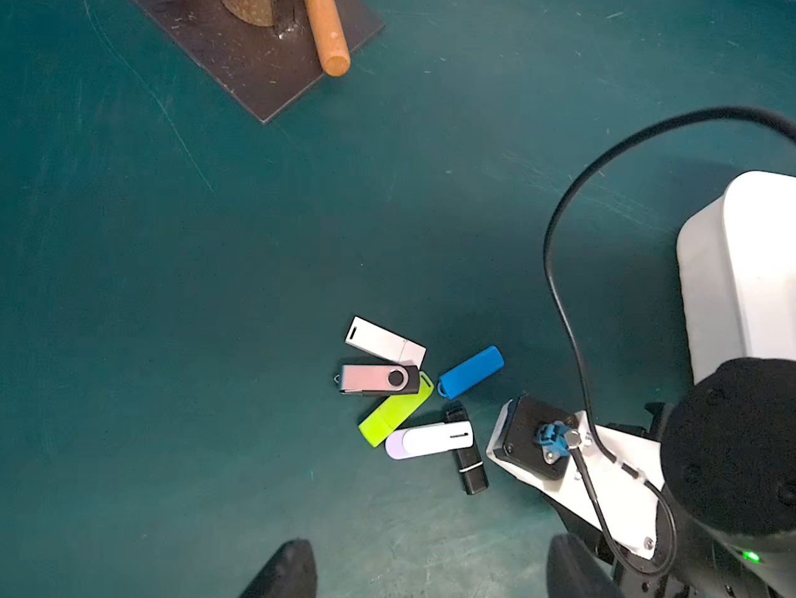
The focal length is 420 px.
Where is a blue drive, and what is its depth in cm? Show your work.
Position in the image: (485, 362)
Opposite edges: (438, 392), (501, 354)
Apparent size = √((501 − 438)² + (392 − 354)²) = 74 px
True size ≈ 5.4 cm
Distance from the camera = focal length × true size ÷ apparent size = 420 × 5.4 ÷ 74 = 30.6 cm
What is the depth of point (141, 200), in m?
0.281
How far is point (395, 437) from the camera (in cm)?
28.5
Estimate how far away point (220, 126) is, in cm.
30.4
